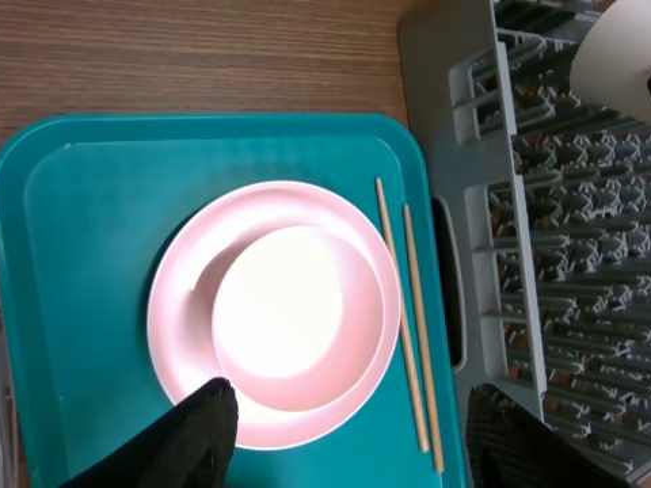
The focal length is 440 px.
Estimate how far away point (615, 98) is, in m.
0.31
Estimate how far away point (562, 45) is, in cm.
45.9
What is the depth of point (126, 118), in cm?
27.4
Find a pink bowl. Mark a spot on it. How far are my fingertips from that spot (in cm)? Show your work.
Where the fingertips would meet: pixel (349, 400), depth ≈ 9.5 cm
Pink bowl: pixel (296, 320), depth ≈ 33.2 cm
Forward = object depth - fingertip depth = 33.2 - 9.5 = 23.7 cm
Right of the fingertips ≈ -4.3 cm
Down from the fingertips ≈ 2.3 cm
Total distance = √(forward² + right² + down²) = √(23.7² + (-4.3)² + 2.3²) = 24.2 cm
